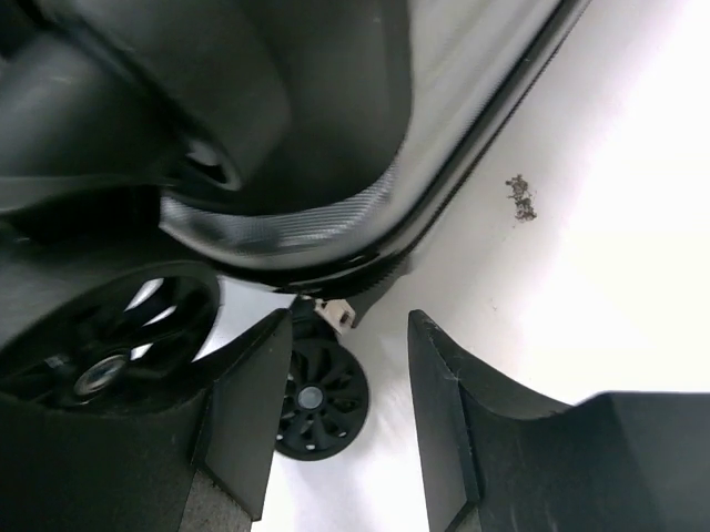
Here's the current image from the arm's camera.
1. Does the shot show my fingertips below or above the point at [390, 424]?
above
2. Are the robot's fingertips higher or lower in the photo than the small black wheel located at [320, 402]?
higher
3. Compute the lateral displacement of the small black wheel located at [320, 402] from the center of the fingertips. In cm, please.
left: 2.0
